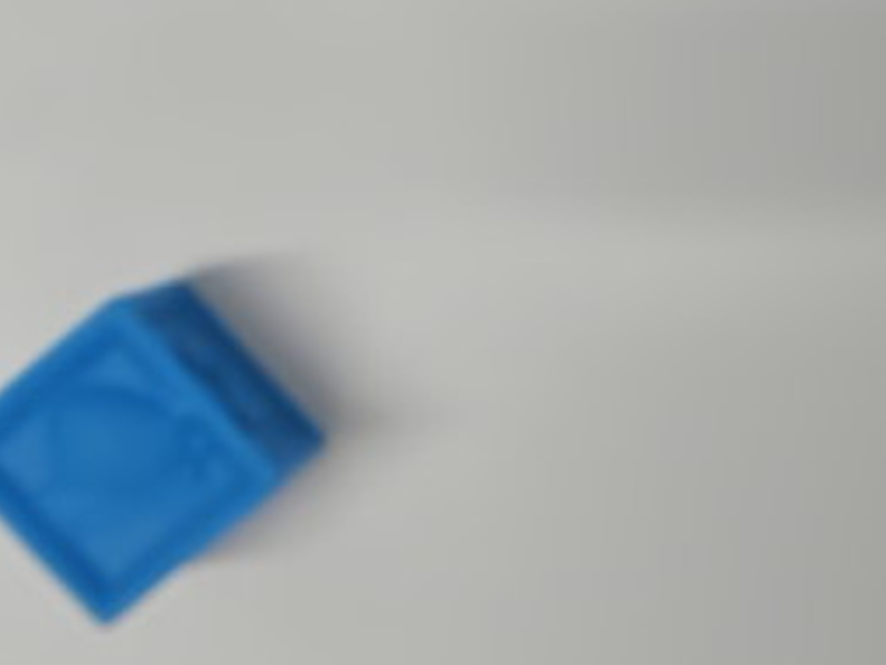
Viewed in portrait after an anticlockwise quarter-turn, does the blue cube near (145, 435) lie toward the bottom or top?
Bottom.
Suppose the image is cut down the middle and the two halves trade places. Would the blue cube near (145, 435) then sit in the left-hand half?
No.
